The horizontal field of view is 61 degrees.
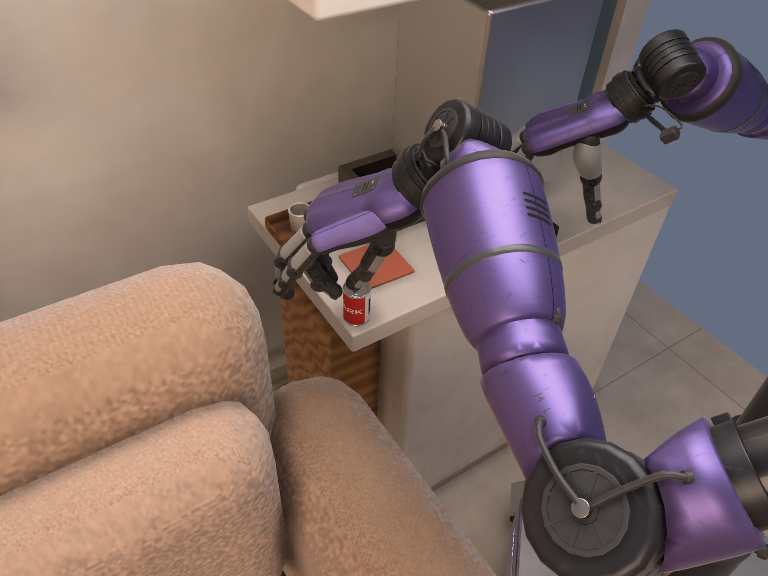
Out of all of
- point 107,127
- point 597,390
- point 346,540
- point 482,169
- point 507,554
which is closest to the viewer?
point 482,169

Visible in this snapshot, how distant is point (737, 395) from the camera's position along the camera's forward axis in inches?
90.87

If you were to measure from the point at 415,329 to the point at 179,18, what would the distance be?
83.9 centimetres

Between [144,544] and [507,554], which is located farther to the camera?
[507,554]

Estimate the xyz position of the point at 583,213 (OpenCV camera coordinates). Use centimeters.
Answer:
(47.6, -17.8, 154.9)

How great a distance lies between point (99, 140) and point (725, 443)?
139.3 cm

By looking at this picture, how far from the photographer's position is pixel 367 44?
170.3 cm

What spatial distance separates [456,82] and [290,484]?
0.809 metres

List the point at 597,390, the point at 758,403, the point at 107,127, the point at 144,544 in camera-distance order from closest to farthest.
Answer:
the point at 144,544 < the point at 758,403 < the point at 107,127 < the point at 597,390

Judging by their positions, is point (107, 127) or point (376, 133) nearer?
point (107, 127)

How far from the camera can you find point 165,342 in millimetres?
802

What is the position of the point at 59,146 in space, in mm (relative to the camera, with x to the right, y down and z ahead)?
(-709, -309, 1420)

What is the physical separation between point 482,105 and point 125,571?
980 mm

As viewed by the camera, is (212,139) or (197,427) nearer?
(197,427)

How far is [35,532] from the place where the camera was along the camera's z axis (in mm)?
718

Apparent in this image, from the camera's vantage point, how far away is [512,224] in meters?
0.667

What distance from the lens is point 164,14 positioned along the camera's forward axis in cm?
137.4

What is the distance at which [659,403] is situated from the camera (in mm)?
2270

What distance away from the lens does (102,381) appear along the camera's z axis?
769 mm

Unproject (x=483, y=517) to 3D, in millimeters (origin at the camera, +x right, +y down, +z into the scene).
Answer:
(297, 686, 1941)

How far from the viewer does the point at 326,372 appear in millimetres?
1564

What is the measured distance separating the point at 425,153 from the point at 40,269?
3.854 feet

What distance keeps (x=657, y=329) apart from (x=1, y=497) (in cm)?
233.3
